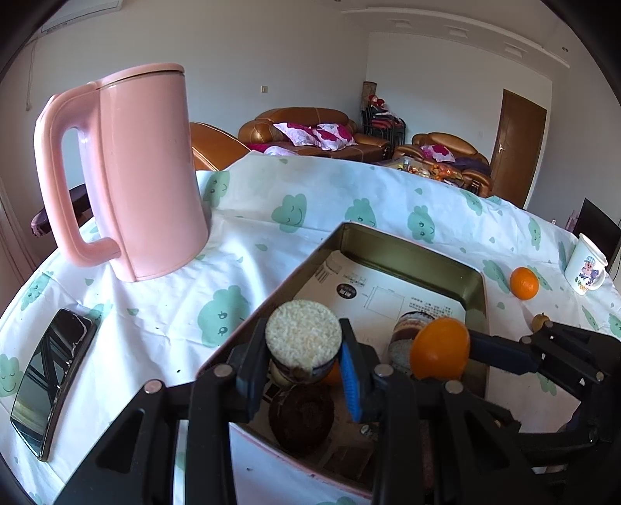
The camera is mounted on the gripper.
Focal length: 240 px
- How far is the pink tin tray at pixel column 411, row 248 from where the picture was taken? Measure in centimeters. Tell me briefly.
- Roughly 20.6 centimeters.
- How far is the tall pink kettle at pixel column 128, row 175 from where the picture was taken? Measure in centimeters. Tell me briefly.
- Roughly 15.5 centimeters.
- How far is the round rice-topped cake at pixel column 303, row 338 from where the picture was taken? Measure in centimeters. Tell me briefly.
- Roughly 9.6 centimeters.
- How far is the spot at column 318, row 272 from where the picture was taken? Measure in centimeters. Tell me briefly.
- Roughly 21.5 centimeters.
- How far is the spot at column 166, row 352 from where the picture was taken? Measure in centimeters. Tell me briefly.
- Roughly 15.0 centimeters.
